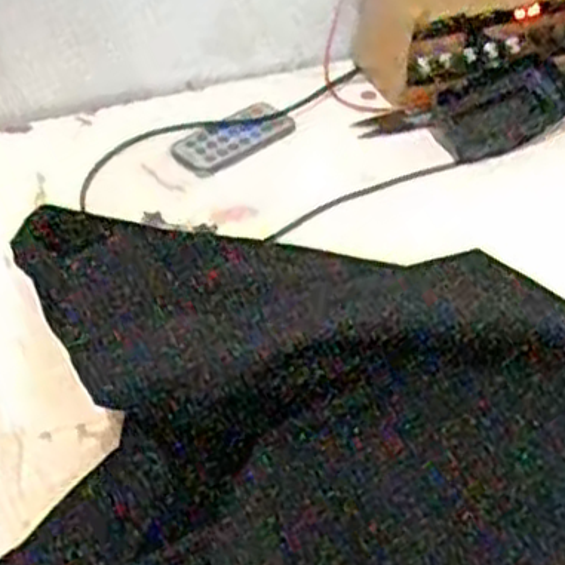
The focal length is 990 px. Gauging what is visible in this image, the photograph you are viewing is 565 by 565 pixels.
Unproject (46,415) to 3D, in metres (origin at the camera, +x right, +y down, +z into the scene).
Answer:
(-0.119, 0.067, 0.501)

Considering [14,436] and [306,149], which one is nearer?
[14,436]

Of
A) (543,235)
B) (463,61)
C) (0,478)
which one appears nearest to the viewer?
(0,478)

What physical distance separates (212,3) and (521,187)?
23.5 centimetres

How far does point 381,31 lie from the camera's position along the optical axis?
690 mm

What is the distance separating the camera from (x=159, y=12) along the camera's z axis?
2.121 ft

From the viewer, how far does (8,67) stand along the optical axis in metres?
0.68

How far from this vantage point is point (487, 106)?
0.66 meters

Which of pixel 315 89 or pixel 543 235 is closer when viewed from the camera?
pixel 543 235

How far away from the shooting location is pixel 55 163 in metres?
0.65

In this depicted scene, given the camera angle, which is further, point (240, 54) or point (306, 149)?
point (240, 54)

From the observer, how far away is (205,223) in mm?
602

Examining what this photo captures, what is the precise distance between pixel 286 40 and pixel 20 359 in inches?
12.28

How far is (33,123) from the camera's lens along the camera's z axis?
66.4 cm

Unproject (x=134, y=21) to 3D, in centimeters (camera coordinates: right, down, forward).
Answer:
(-9.9, -17.3, 64.8)

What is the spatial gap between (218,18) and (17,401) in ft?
1.00

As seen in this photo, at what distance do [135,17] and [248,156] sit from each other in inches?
4.74

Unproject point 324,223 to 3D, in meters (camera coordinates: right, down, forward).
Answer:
(0.025, -0.036, 0.604)

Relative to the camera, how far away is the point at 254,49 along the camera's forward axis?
702 mm

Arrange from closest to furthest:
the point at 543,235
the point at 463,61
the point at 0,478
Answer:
the point at 0,478
the point at 543,235
the point at 463,61

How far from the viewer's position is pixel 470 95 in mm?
661

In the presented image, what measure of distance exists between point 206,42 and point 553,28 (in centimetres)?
24.1

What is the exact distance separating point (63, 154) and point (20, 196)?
3.9cm
